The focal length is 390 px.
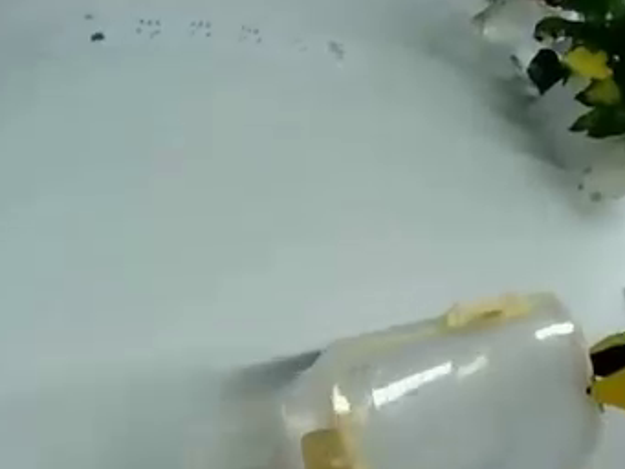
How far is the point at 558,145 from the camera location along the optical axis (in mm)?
479

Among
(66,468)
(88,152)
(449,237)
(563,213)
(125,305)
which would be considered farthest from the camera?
(563,213)

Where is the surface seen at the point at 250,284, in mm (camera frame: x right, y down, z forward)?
(-32, 25, 197)

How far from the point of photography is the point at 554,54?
1.805ft

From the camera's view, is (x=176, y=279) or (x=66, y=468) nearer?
(x=66, y=468)

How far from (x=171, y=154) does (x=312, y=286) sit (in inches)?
4.45

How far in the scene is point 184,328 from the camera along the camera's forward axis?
17.2 centimetres

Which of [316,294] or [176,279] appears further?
[316,294]

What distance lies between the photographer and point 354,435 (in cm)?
10.4

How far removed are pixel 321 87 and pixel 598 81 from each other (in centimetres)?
32.9

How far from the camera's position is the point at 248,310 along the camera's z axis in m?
0.19

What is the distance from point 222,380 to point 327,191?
0.442ft

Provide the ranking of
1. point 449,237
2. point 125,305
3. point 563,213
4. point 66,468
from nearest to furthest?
point 66,468 < point 125,305 < point 449,237 < point 563,213

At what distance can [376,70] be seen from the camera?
0.35 meters

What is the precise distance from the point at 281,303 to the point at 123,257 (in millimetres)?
86

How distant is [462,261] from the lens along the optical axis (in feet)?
0.92

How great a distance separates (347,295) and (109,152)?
16.3 centimetres

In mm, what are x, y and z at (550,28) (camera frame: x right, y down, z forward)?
(332, -340, 449)

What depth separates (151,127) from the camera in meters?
0.22

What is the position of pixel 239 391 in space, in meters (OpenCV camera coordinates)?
(-0.036, 0.071, 0.168)

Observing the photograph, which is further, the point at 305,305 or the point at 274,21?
the point at 274,21

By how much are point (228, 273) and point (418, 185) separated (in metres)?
0.17

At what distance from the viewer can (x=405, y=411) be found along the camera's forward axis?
12.2cm
